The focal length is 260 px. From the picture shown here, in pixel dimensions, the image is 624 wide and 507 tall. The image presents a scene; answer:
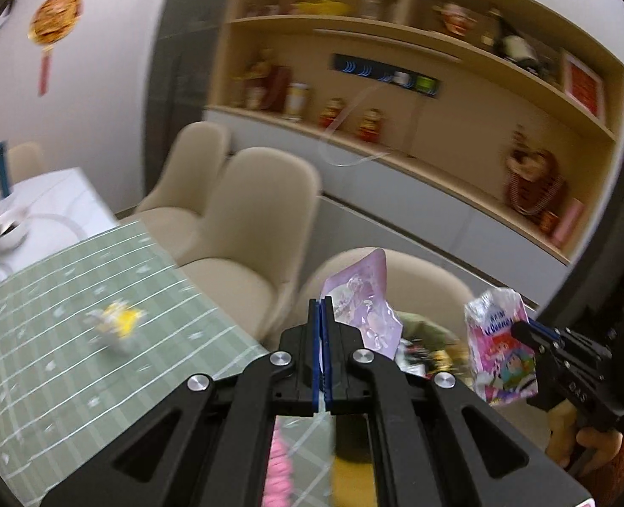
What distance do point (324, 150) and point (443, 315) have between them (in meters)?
0.669

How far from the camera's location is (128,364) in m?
0.277

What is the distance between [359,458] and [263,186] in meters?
0.833

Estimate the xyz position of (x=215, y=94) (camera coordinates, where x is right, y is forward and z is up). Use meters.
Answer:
(-0.484, 1.053, 0.782)

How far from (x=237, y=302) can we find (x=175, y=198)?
0.711 metres

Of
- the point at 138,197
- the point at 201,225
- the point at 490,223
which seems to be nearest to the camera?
the point at 490,223

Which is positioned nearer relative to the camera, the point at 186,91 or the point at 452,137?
the point at 452,137

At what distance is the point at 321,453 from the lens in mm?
257

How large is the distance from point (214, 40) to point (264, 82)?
1.222 ft

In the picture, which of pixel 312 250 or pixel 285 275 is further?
pixel 312 250

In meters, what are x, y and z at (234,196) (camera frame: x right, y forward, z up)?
(-0.281, 0.897, 0.203)

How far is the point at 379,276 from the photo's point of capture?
0.483ft

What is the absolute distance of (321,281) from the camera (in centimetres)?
45.7

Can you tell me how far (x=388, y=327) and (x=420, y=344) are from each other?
0.399m

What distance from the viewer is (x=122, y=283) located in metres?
0.385

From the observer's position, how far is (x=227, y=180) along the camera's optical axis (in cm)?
89.1

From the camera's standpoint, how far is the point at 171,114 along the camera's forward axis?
1254mm

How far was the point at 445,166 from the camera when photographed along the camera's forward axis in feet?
3.021

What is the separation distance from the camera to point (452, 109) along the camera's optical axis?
2.645 feet

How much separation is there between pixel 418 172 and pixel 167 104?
1491 millimetres

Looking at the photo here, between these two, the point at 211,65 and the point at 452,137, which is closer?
the point at 452,137

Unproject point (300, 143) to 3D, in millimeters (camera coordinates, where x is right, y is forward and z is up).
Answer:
(-43, 907, 406)

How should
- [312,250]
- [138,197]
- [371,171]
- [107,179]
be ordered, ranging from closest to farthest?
[371,171] < [312,250] < [107,179] < [138,197]
